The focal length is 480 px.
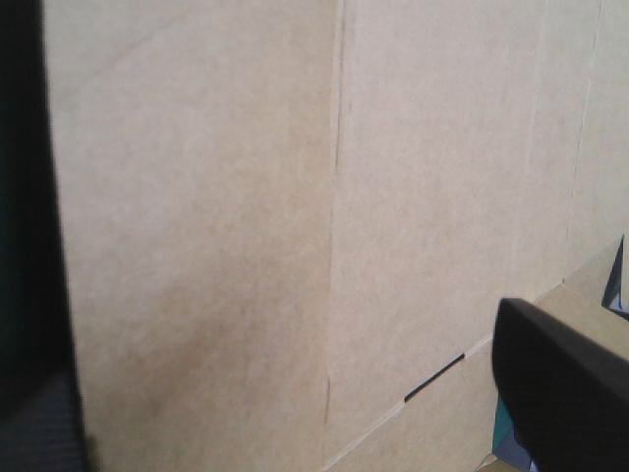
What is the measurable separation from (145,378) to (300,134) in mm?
81

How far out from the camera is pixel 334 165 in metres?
0.166

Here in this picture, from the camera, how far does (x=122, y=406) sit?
0.111 meters

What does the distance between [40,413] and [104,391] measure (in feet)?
0.076

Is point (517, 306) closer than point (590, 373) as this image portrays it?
No

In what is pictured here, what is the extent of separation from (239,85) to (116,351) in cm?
7.3

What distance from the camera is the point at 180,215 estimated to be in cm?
12.6

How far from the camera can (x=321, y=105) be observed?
155 millimetres

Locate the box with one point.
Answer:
(247, 197)

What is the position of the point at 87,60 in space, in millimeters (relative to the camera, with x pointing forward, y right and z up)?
(101, -46, 31)

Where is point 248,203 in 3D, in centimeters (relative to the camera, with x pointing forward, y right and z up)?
(14.2, -1.8, 0.3)

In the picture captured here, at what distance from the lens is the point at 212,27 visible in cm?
12.1

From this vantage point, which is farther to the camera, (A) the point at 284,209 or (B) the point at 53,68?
(A) the point at 284,209

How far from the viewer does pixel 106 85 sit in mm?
105

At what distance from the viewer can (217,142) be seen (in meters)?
0.129

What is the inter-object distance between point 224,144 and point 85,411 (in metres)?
0.070

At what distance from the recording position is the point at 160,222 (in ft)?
0.400

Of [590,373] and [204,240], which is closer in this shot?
[590,373]
